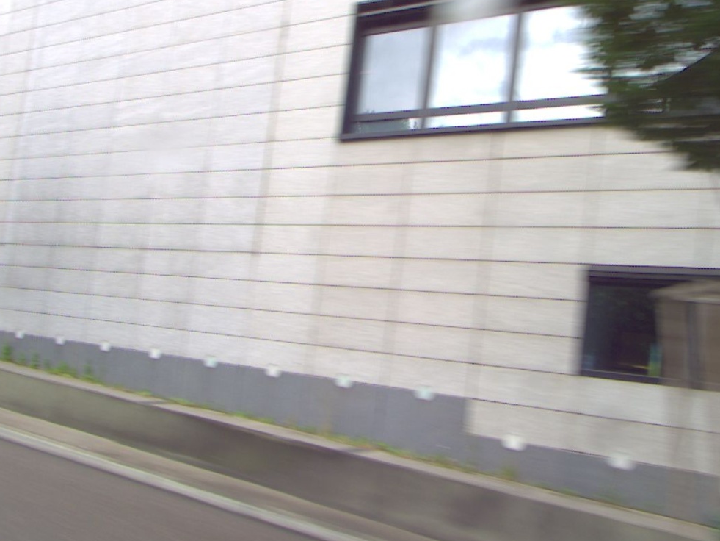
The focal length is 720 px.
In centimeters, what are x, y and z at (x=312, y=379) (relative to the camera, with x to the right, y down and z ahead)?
(-80, 177, 1215)

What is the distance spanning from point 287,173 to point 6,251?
8442 millimetres

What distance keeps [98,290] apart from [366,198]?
6.75 metres

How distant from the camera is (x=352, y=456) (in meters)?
10.2

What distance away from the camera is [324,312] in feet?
40.2

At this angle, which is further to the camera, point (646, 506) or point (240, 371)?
point (240, 371)

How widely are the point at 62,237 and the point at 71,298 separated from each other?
1385 mm

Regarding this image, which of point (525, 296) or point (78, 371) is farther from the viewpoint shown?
point (78, 371)

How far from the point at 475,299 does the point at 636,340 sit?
542 centimetres

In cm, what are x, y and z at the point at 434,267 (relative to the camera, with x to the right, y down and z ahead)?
(115, -5, 1127)

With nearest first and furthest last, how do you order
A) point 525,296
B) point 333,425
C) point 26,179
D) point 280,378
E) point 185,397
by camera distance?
point 525,296 → point 333,425 → point 280,378 → point 185,397 → point 26,179

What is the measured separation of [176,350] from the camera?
13974 mm

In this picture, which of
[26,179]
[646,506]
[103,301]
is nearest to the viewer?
[646,506]

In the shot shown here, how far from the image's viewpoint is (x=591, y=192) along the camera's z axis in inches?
400

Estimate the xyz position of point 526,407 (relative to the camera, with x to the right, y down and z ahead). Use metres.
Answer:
(2.42, 1.91, 10.35)

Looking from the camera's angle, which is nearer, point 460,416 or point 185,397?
point 460,416

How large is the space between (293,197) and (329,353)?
2.80 meters

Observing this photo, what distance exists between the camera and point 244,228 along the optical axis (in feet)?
44.3

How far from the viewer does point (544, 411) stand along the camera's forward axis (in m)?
9.96

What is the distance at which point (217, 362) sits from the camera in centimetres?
1336

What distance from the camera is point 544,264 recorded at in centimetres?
1030

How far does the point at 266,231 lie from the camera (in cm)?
1322

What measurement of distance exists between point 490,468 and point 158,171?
8.98m
